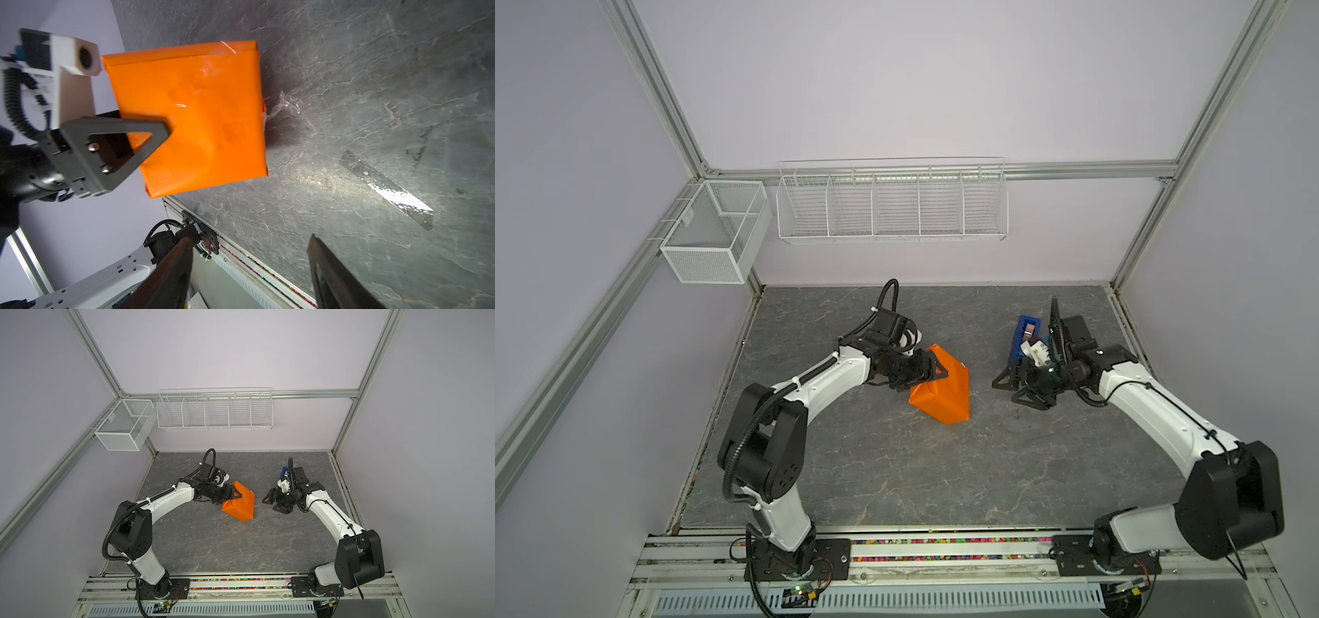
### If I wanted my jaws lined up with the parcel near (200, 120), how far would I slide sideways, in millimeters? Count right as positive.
-49

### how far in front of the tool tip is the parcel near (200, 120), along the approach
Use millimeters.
112

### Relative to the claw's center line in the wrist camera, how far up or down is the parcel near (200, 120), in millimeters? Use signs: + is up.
31

